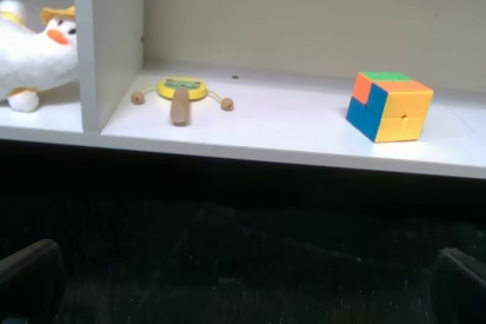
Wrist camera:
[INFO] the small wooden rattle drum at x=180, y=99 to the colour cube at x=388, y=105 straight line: 199 mm
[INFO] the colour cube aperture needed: 72 mm
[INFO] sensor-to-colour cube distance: 350 mm
